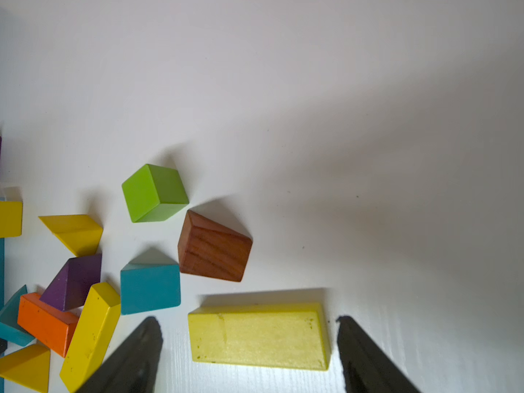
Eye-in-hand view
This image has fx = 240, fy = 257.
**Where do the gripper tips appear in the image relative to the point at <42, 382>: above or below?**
The gripper tips appear above the point at <42, 382> in the image.

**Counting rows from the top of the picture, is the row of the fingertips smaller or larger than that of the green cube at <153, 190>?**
The row number is larger for the fingertips.

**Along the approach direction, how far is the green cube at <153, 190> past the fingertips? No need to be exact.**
9 centimetres or so.

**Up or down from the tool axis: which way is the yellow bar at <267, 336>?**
Move the gripper down.

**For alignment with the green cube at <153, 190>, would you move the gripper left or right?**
Left, no doubt.

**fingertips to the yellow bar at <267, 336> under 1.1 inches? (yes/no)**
No

